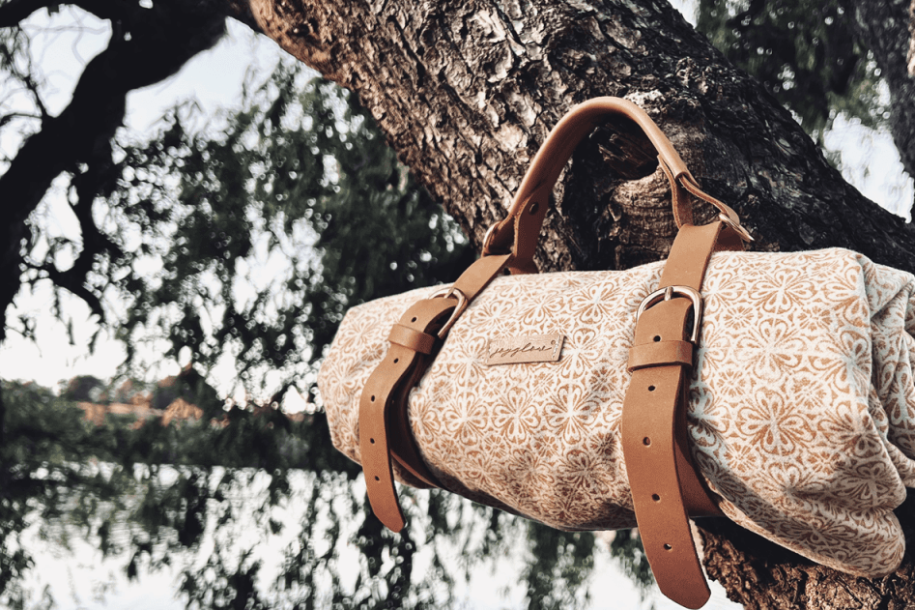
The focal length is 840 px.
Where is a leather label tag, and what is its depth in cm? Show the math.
Pixel: (524, 349)
Opposite edges: (487, 352), (562, 345)
Span in pixels = sqrt((562 - 487)^2 + (352 - 345)^2) = 75 px
Actual span ≈ 5.3 cm
Depth = focal length * actual span / span in pixels = 840 * 5.3 / 75 = 59.4 cm
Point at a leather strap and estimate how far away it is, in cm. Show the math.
Pixel: (667, 420)
Opposite edges: (667, 594), (680, 228)
Span in pixels = sqrt((680 - 667)^2 + (594 - 228)^2) = 366 px
Actual span ≈ 22.9 cm
Depth = focal length * actual span / span in pixels = 840 * 22.9 / 366 = 52.6 cm
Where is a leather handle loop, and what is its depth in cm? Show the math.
Pixel: (558, 158)
Opposite edges: (487, 232), (677, 153)
Span in pixels = sqrt((677 - 487)^2 + (232 - 153)^2) = 206 px
Actual span ≈ 17.2 cm
Depth = focal length * actual span / span in pixels = 840 * 17.2 / 206 = 70.1 cm
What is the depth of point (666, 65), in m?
0.746
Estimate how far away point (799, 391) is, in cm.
48.1
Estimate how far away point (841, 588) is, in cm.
64.4
